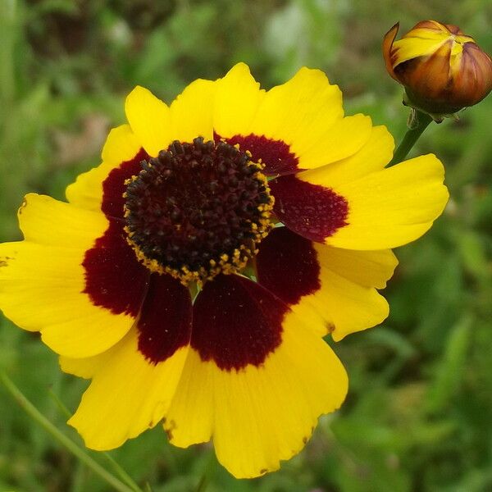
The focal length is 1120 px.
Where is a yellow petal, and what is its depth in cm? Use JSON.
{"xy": [260, 403], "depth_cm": 7.3}
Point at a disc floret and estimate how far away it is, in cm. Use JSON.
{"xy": [197, 211], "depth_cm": 7.3}
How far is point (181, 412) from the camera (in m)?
0.07
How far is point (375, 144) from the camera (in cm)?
7.6
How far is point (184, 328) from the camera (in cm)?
7.4
